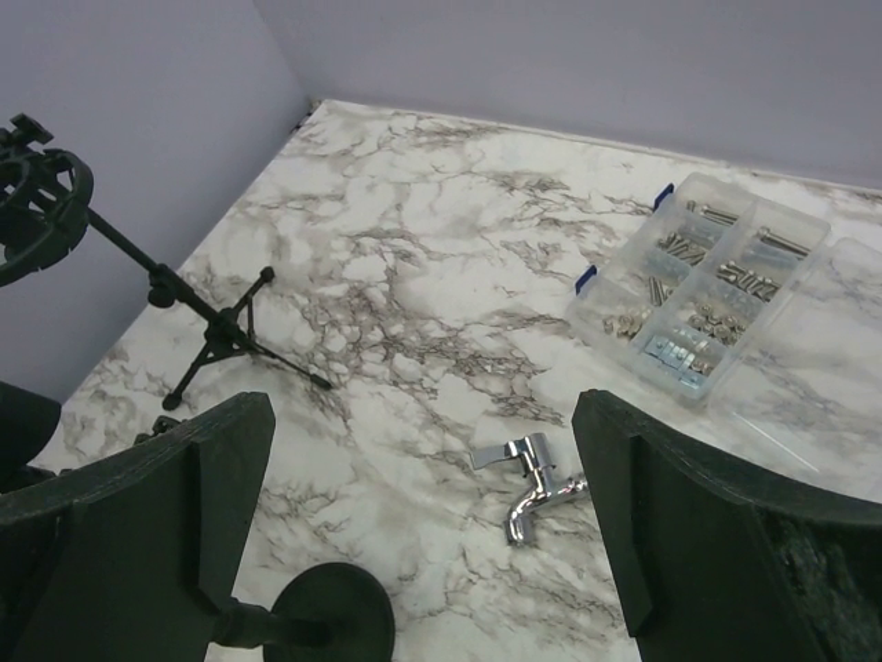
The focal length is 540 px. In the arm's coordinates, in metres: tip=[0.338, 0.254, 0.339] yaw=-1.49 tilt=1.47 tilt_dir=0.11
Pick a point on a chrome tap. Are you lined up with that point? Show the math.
Chrome tap: at (546, 490)
Going straight down, the gripper lands at: (549, 589)
Error right in the picture ~ 0.007 m
Error up in the picture ~ 0.068 m
Picture right, in the arm's axes = (cos(yaw), sin(yaw)) = (cos(-1.49), sin(-1.49)) = (0.081, -0.997)
Picture up, in the arm's axes = (-sin(yaw), cos(yaw)) = (0.997, 0.081)
Move = error right * picture right + error up * picture up = 0.007 * (0.081, -0.997) + 0.068 * (0.997, 0.081) = (0.068, -0.001) m
Goal = tip + move = (0.338, 0.254) + (0.068, -0.001) = (0.406, 0.253) m
Length of the move = sqrt(0.068**2 + (-0.001)**2) = 0.068 m
Lined up (within 0.02 m)? 0.068 >= 0.02, so no
